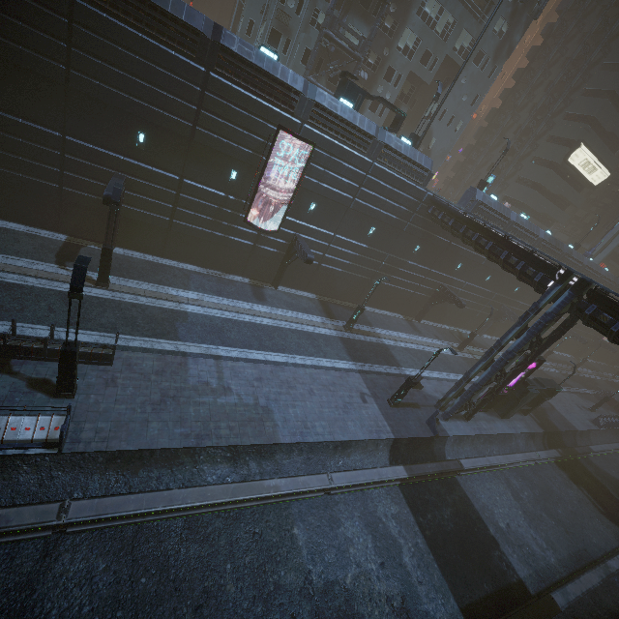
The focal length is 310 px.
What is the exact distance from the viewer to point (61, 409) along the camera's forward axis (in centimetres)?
1140

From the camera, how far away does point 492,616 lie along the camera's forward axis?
13469mm

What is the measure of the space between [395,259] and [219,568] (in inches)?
1004

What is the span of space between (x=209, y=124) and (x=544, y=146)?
49244 millimetres

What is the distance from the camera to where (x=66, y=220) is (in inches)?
754

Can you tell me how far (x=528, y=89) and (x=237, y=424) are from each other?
2394 inches

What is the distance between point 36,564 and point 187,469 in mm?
4659

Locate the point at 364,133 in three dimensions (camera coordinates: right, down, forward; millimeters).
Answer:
(3837, -12327, 21734)

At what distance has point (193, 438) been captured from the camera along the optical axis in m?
12.7

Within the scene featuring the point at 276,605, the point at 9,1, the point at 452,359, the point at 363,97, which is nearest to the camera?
the point at 276,605

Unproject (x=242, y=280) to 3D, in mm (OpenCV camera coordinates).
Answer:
(-5389, -2287, 24812)

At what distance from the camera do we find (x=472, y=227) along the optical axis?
22.6 metres

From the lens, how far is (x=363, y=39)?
27672 mm

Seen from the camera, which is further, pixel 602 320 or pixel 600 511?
pixel 600 511

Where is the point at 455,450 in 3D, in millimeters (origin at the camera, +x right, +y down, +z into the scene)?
(9832, 9506, 20906)

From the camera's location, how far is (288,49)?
28.6 meters

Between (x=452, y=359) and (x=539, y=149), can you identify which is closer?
(x=452, y=359)

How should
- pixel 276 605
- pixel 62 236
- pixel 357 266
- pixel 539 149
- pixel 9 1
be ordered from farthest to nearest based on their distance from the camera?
pixel 539 149, pixel 357 266, pixel 62 236, pixel 9 1, pixel 276 605

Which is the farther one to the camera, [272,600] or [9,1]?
[9,1]

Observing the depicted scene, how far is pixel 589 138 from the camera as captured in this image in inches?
1654

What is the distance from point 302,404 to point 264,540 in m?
6.36

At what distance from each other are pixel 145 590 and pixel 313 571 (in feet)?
19.3

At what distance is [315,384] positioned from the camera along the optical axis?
18766 millimetres
